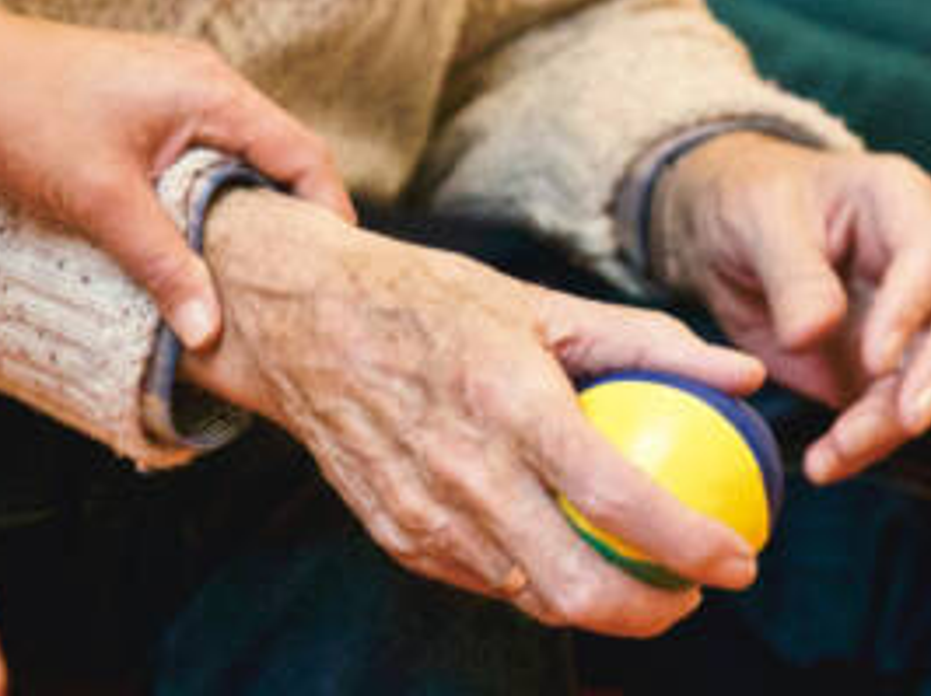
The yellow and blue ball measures 63 mm across.
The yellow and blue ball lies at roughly 523 mm from the camera.
